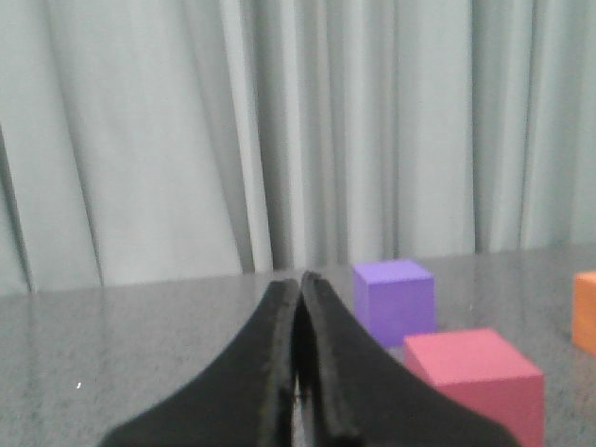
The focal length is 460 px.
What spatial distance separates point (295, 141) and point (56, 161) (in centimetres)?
32.3

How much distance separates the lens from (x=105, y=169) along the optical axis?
0.646 m

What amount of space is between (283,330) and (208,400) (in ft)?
0.086

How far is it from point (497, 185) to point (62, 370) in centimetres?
60.7

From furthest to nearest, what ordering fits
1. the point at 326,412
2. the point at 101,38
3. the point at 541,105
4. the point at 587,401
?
the point at 541,105, the point at 101,38, the point at 587,401, the point at 326,412

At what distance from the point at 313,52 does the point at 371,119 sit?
0.419ft

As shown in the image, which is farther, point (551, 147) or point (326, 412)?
point (551, 147)

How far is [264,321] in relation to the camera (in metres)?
0.092

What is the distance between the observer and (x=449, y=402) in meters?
0.065

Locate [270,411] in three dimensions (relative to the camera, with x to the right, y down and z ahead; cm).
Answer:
(-0.4, 2.4, 6.2)

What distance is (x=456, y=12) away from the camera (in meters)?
0.630

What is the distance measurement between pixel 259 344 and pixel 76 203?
634mm

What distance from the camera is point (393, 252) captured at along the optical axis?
734 millimetres

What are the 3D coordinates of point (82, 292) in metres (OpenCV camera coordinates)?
(-0.297, 0.095, 0.649)

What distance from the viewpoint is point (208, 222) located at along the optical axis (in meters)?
0.665

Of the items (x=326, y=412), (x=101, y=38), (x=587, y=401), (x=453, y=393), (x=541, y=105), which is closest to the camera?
(x=326, y=412)

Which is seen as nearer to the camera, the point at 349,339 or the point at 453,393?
the point at 349,339

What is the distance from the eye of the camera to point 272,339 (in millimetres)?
83

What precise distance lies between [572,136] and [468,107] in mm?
179

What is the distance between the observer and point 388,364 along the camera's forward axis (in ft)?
0.248

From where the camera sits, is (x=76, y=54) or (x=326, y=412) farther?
(x=76, y=54)

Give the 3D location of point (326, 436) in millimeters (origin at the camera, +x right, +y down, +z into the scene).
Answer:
(4, 29, 64)

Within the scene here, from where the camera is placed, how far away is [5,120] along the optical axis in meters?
0.602
